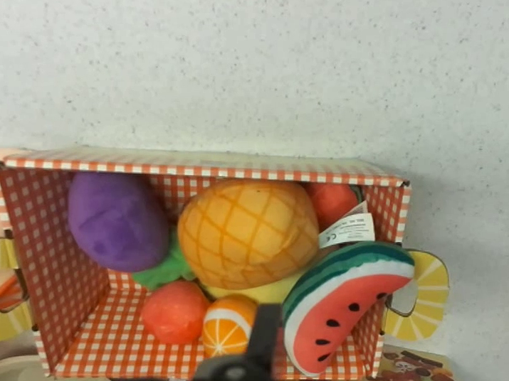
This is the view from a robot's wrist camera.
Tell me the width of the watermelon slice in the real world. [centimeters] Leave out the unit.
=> 4.9
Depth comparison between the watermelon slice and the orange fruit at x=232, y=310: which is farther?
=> orange fruit
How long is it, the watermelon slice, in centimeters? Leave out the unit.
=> 11.0
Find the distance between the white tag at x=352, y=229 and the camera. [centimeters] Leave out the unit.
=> 37.4
